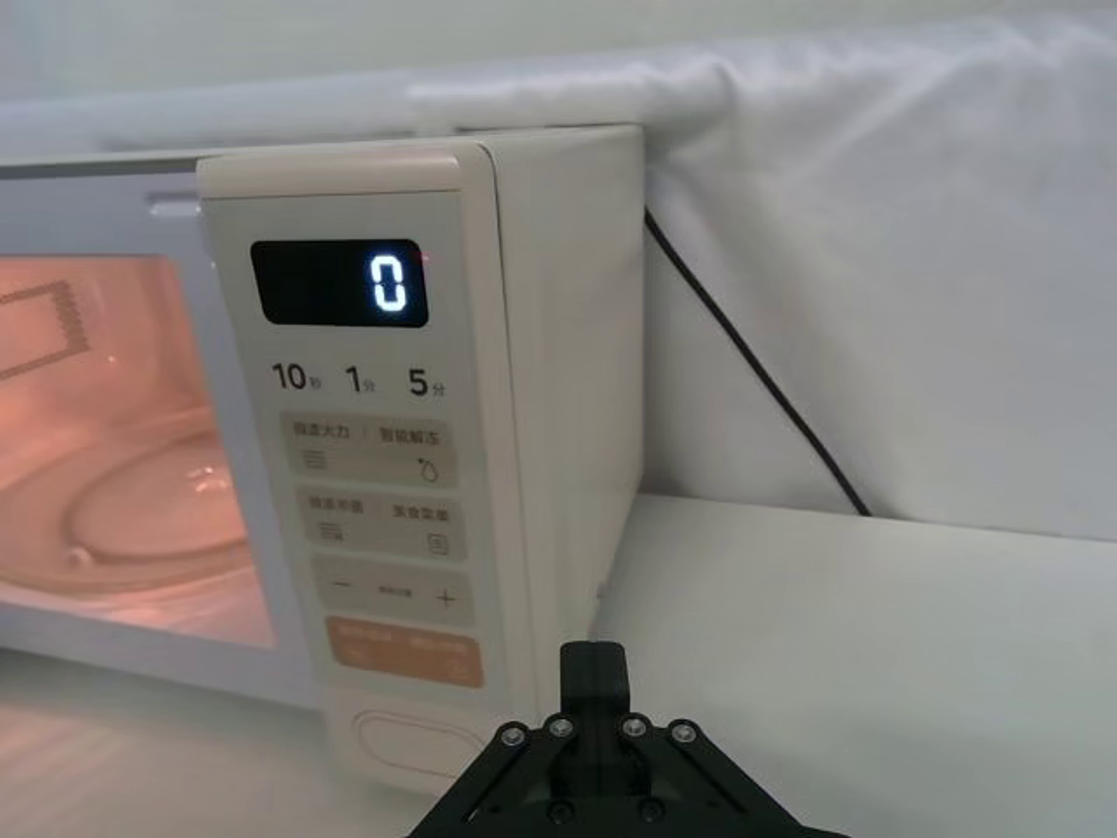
What width must the gripper clear to close on the display at pixel (339, 283), in m? -> ~0.024 meters
The cream pill-shaped button at pixel (421, 742) or the display at pixel (339, 283): which one is farther away from the camera? -> the cream pill-shaped button
Next, the distance between the display at pixel (339, 283) and the cream pill-shaped button at pixel (421, 742). Report lengths in m. -> ~0.175 meters
